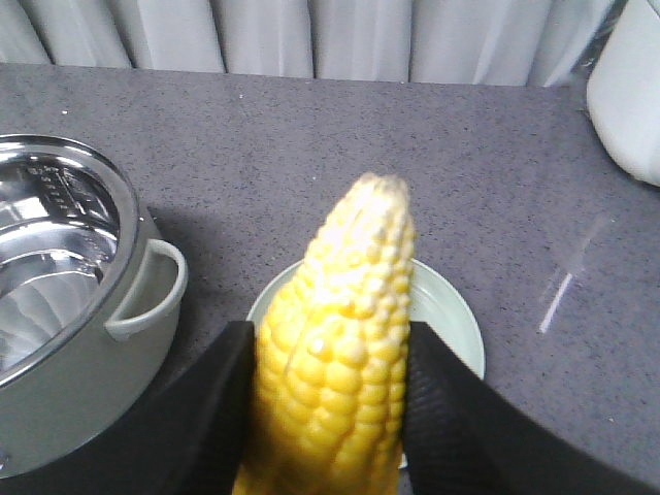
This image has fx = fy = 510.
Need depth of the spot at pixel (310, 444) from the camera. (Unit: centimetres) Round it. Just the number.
10
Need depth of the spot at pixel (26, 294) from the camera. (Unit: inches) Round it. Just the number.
18
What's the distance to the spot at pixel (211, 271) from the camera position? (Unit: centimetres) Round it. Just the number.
50
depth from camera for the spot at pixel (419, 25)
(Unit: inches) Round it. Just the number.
26
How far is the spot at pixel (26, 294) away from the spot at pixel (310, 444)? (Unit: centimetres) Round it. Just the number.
46
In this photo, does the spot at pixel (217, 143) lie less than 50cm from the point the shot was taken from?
No
